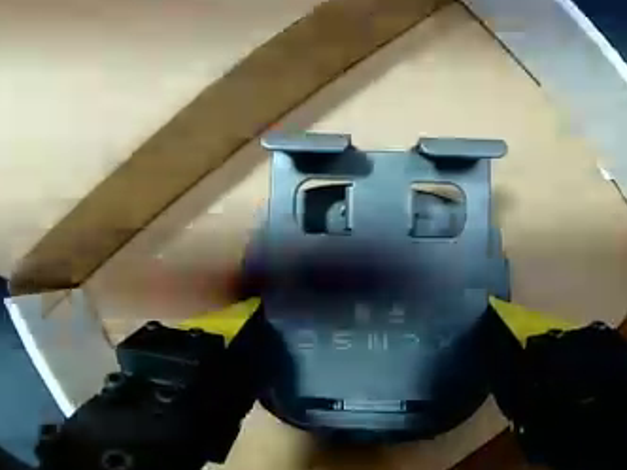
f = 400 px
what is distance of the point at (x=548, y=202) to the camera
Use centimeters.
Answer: approx. 11.6 cm
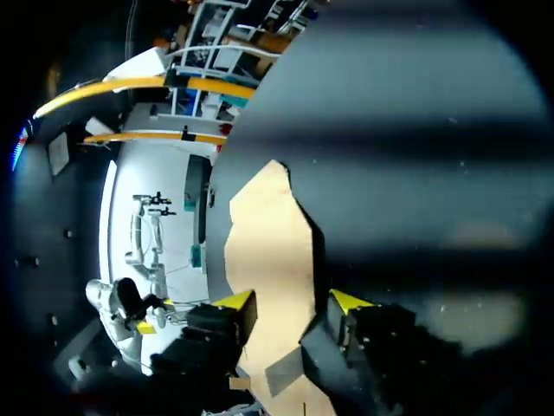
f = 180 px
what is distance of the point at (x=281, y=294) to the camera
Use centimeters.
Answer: approx. 16.8 cm
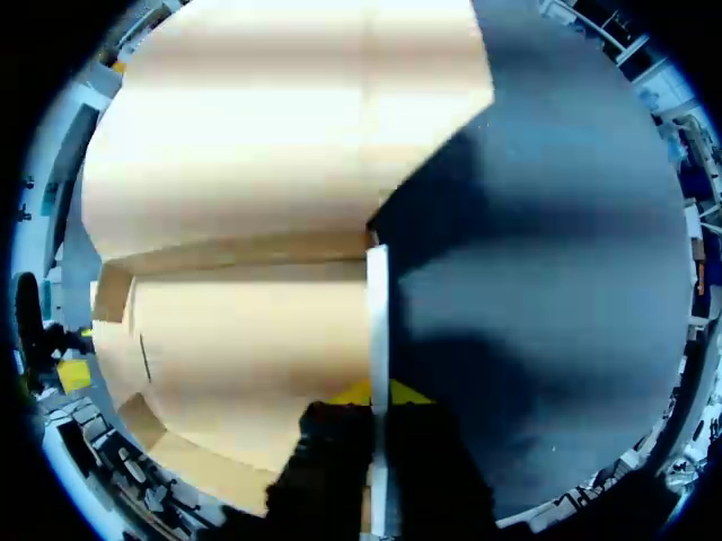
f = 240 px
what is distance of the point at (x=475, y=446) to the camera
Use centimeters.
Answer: approx. 11.0 cm
